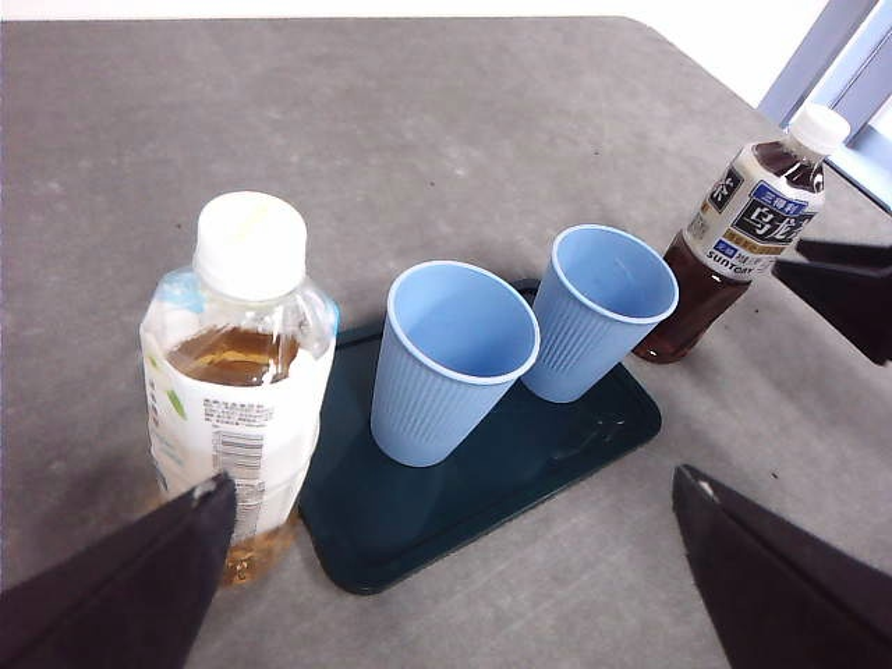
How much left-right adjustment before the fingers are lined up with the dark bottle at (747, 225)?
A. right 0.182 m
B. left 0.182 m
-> A
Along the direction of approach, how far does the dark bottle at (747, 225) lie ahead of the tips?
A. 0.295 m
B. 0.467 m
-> A
